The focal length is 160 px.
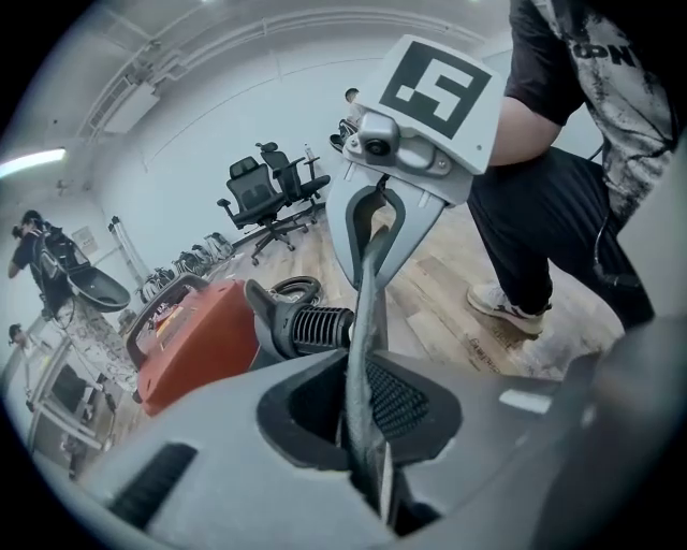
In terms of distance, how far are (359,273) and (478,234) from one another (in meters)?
0.989

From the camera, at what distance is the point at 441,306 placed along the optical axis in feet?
1.744

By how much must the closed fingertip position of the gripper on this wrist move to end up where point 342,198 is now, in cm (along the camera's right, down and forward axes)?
(-1.2, -11.8, 2.3)

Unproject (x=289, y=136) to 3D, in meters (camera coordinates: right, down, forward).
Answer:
(-0.806, -1.864, 1.767)

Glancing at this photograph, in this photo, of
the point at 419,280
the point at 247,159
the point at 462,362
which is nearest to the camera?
the point at 462,362

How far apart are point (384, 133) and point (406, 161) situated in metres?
0.024

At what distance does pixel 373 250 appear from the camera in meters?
0.146

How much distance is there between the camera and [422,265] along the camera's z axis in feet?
2.400

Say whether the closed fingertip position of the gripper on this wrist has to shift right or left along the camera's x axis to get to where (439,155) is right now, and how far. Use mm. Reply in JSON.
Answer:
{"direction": "right", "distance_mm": 58}

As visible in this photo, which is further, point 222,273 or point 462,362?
point 222,273

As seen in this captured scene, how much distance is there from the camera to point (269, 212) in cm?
129.4

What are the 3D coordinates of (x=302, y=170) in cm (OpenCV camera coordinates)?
(-64.1, -143.4, 200.4)

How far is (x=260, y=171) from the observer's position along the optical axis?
1.551m

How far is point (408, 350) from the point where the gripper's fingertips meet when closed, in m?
0.432

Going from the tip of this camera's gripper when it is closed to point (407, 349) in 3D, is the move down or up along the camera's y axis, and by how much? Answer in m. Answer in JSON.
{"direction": "down", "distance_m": 0.186}

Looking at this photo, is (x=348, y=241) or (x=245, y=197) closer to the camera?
(x=348, y=241)

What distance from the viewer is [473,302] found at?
478 millimetres

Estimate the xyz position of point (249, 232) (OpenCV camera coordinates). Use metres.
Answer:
(-1.561, -0.637, 2.304)

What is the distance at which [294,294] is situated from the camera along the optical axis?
2.638 feet

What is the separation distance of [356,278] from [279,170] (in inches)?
61.62

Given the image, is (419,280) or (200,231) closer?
(419,280)

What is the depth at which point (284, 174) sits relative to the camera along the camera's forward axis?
1.614 meters

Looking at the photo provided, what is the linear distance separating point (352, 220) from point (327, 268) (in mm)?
837

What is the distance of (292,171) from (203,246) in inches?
75.87

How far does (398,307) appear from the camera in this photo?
594mm

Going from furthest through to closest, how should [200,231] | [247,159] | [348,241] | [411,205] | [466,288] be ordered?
[200,231] > [247,159] > [466,288] > [348,241] > [411,205]

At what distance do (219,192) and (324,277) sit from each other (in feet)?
7.656
